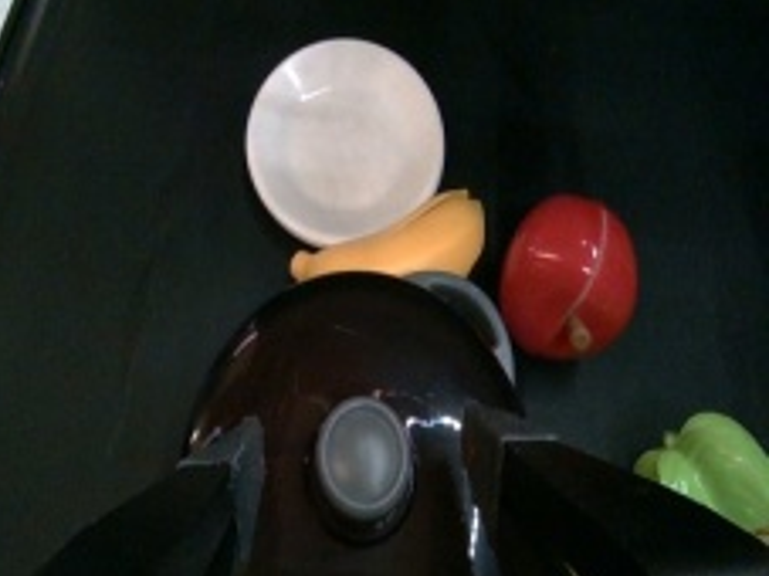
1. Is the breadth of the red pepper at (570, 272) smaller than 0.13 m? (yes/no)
Yes.
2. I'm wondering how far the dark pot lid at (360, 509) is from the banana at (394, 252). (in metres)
Approx. 0.126 m.
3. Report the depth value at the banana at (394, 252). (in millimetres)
Approx. 234 mm.
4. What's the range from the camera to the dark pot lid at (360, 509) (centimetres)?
Approx. 12.7 cm.
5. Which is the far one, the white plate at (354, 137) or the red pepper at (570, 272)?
The white plate.
